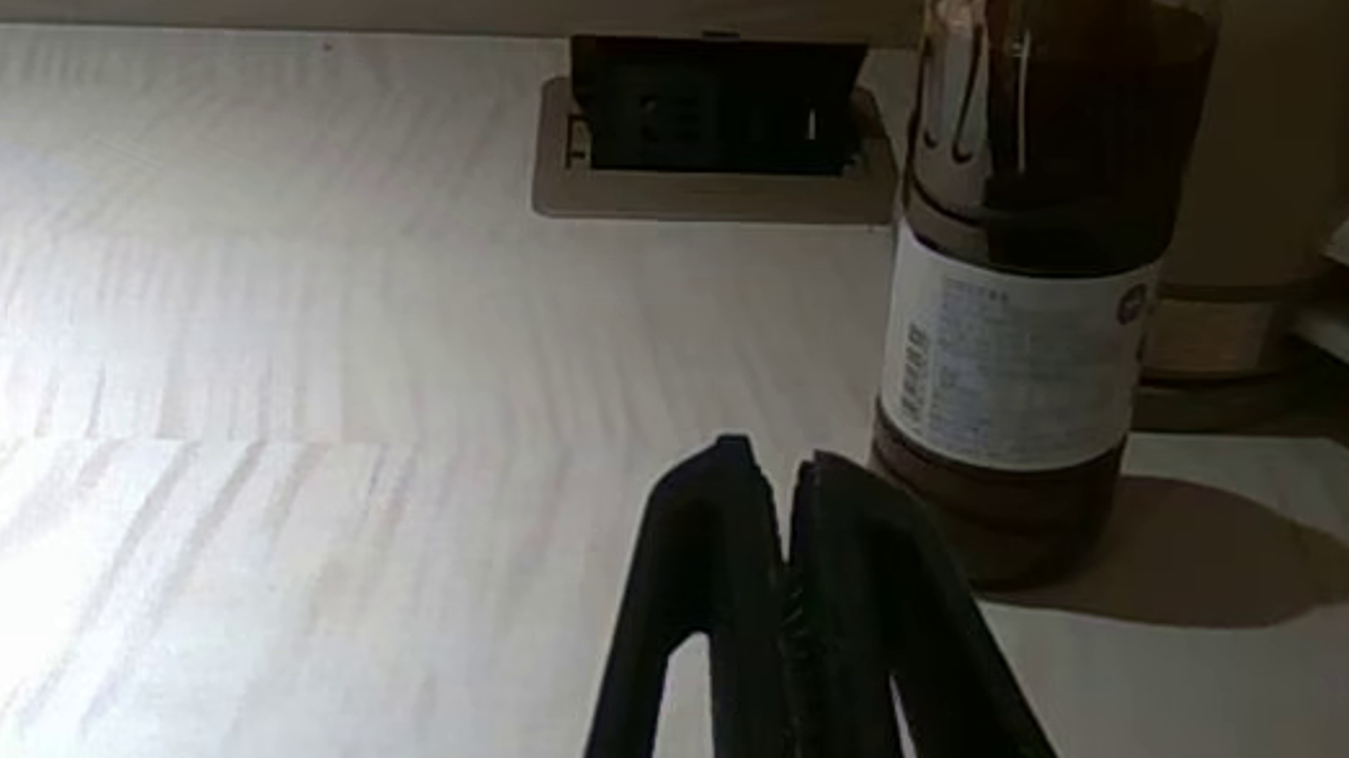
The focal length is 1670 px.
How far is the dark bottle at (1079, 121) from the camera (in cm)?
36.3
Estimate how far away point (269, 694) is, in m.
0.393
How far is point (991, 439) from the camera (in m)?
0.402
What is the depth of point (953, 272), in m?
0.382
